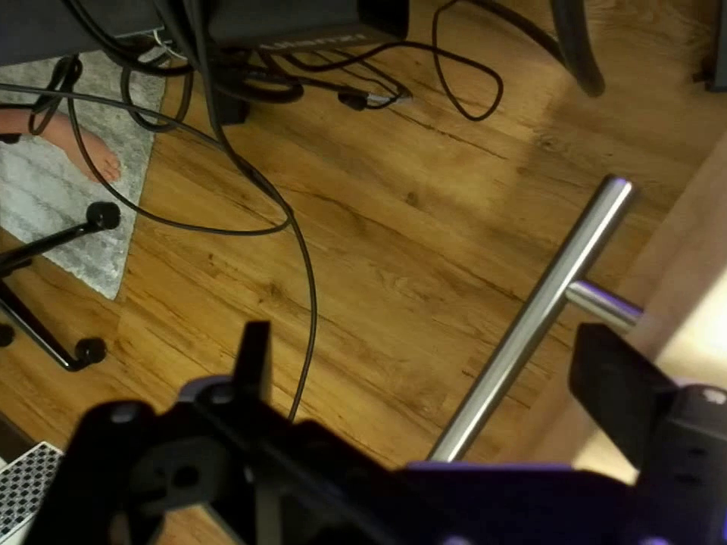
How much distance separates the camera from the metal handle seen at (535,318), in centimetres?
19.5 centimetres

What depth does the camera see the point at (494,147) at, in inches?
38.3 inches

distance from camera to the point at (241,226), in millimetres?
1181 millimetres

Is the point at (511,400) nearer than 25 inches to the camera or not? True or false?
false

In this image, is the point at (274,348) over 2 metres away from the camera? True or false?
false

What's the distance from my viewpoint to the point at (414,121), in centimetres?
100.7 centimetres

